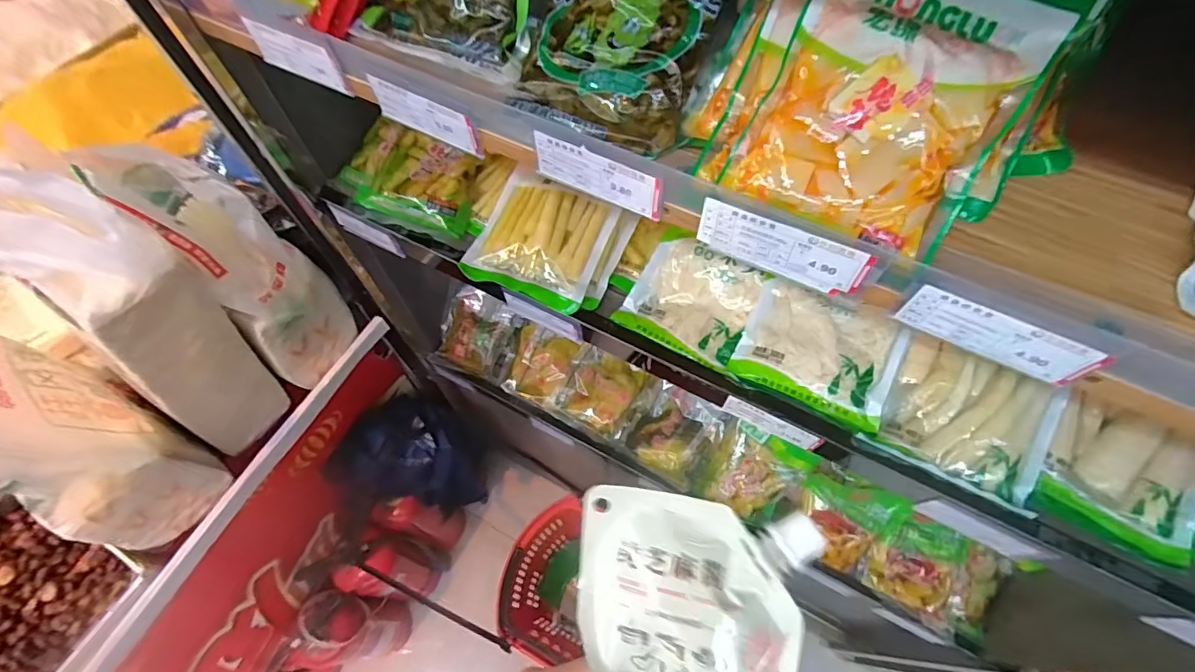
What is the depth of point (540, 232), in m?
0.577
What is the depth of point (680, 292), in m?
0.541
